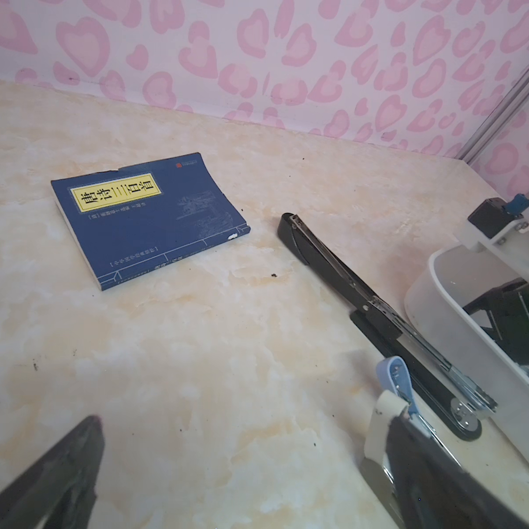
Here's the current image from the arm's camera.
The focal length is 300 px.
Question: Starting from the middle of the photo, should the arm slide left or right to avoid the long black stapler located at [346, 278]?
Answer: left

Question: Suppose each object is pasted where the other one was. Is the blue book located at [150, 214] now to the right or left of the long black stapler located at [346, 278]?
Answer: right

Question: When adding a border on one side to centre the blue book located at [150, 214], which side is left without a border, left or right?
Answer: right

